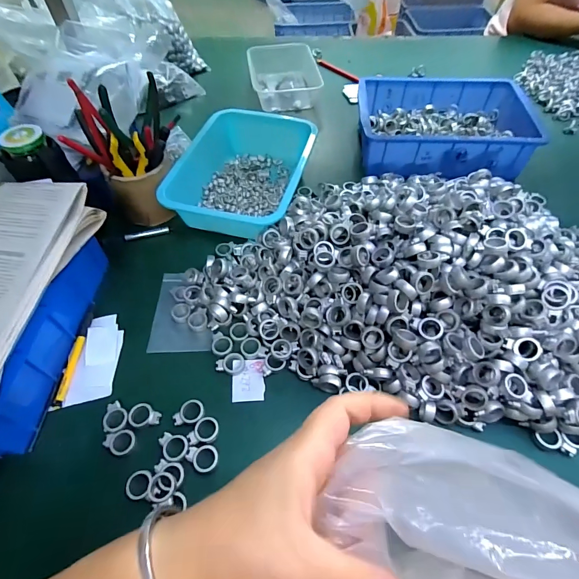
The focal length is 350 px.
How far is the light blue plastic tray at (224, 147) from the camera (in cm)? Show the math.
Opposite edges: (257, 111), (208, 231)
Physical size ≈ 21.9 cm
Size in the image = √((257 - 208)² + (231 - 111)²) = 130 px
Distance from the camera = focal length × physical size / size in the image = 350 × 21.9 / 130 = 59.0 cm
